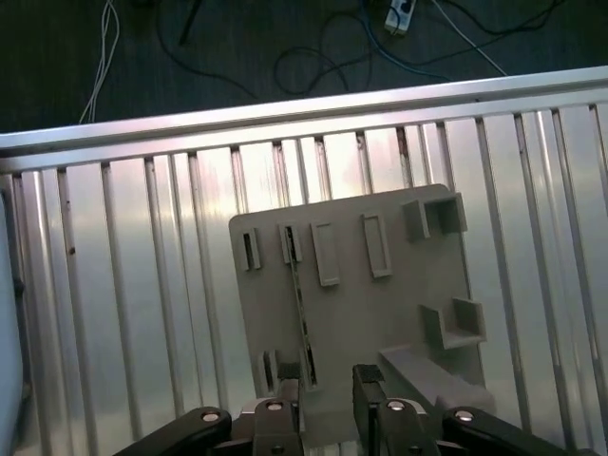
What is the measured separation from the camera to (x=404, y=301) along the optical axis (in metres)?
0.34

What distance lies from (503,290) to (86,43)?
53.57 inches

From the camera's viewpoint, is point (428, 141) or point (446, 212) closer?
point (446, 212)

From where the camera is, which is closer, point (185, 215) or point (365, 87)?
point (185, 215)

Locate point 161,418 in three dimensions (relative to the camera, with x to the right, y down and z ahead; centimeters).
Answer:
(-12.6, 16.6, 33.5)

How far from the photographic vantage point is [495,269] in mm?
358

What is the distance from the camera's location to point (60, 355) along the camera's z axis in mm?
334

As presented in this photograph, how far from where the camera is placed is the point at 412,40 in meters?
1.23

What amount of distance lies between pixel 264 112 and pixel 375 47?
103.1 centimetres

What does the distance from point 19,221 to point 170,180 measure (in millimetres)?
142

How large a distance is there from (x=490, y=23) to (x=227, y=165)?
52.29 inches

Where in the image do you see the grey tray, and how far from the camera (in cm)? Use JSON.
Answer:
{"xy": [380, 314], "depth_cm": 34.3}

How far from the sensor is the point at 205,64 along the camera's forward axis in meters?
1.18

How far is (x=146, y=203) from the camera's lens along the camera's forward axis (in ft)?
1.13

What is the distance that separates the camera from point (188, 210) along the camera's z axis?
0.35 metres

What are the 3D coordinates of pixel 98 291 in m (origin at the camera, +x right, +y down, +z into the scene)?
(-0.185, 0.052, 0.339)

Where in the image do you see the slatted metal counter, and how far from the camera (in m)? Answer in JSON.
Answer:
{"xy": [115, 286], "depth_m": 0.342}

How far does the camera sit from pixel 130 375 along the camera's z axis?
33.7cm

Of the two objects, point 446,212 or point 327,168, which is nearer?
point 446,212
